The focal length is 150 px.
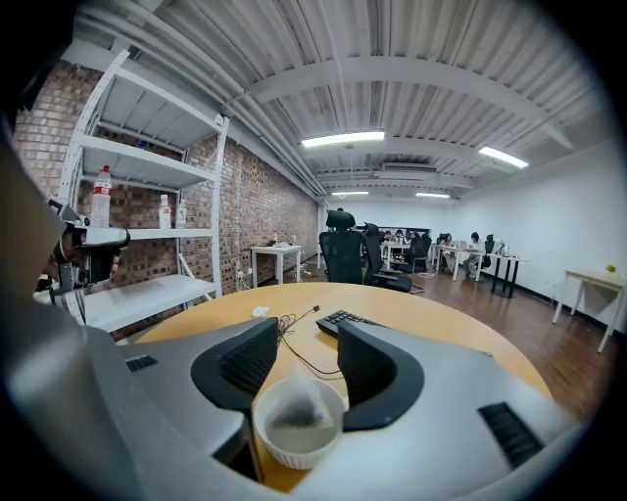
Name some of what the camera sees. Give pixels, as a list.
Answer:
- white cup [299,428]

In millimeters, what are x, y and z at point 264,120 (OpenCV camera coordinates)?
(-631, -1686, 1538)

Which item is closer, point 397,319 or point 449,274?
point 397,319

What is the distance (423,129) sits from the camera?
1741 mm

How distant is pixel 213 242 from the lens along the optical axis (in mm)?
989

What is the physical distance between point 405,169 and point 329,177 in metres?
2.011

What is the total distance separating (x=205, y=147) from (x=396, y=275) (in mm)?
2570

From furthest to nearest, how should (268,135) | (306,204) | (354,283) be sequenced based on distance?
(306,204)
(268,135)
(354,283)

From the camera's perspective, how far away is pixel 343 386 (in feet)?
0.671

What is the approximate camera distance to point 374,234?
1808mm

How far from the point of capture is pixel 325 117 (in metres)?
1.896

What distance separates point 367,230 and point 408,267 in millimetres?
986

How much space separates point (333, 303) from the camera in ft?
1.752

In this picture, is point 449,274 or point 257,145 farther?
point 449,274

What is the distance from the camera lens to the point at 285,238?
11.003 ft

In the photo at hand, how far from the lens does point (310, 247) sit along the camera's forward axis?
4.986 m

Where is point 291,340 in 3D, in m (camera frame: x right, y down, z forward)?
(-0.052, 0.229, 0.337)

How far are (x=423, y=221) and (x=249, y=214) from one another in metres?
4.912
